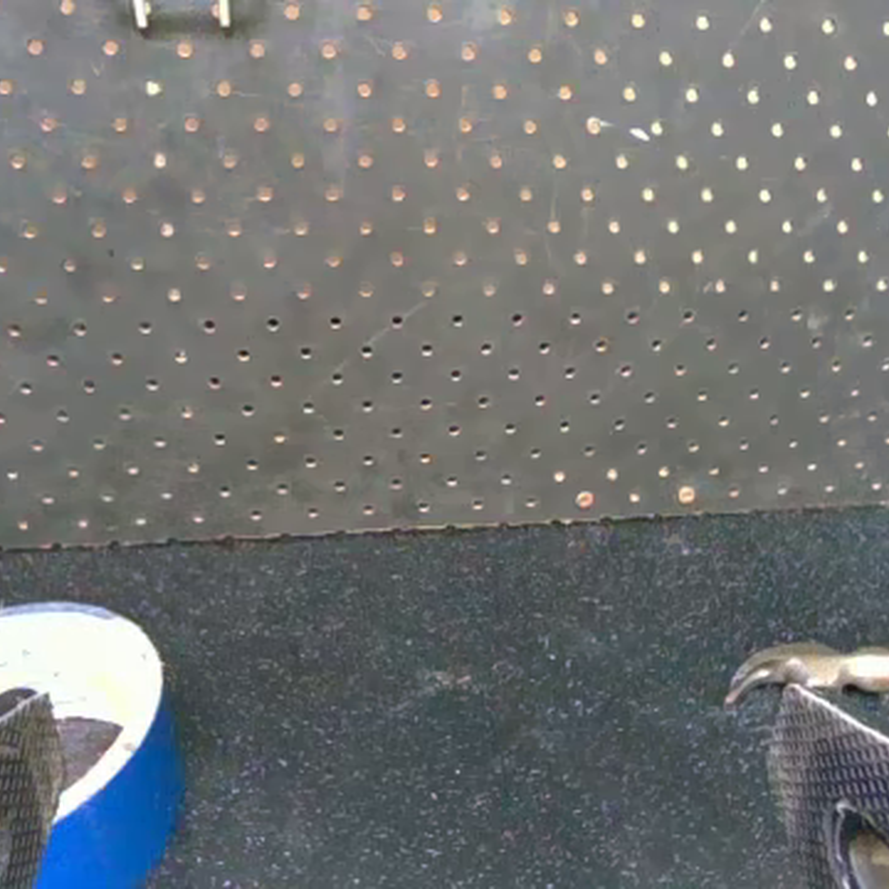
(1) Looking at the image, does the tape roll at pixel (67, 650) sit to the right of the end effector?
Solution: Nope
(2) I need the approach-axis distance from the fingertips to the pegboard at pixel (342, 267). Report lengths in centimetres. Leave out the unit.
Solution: 25
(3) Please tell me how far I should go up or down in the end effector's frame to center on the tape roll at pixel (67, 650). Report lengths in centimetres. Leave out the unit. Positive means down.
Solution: 11
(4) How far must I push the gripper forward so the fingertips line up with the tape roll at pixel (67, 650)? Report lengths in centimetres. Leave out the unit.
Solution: 13
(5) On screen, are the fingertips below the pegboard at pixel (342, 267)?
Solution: Yep
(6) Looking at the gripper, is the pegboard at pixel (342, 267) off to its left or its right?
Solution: left
